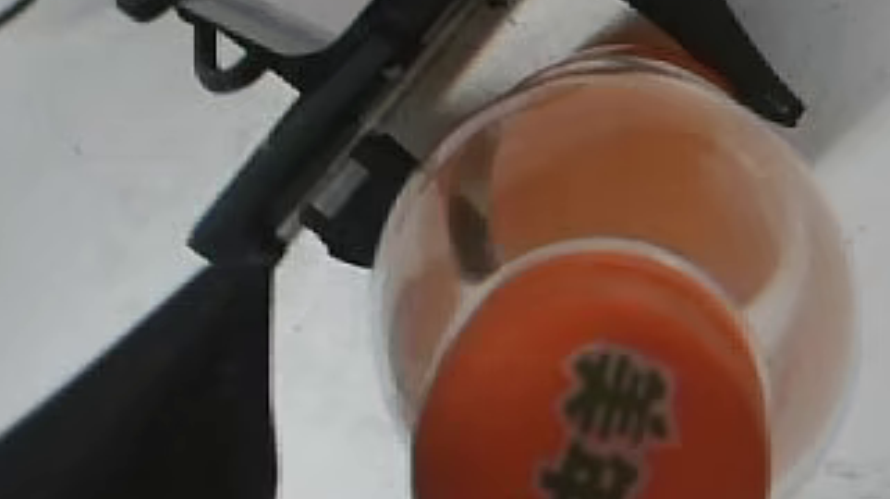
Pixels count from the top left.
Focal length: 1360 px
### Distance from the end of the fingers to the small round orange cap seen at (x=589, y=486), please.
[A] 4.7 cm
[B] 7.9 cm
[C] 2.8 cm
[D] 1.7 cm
[D] 1.7 cm

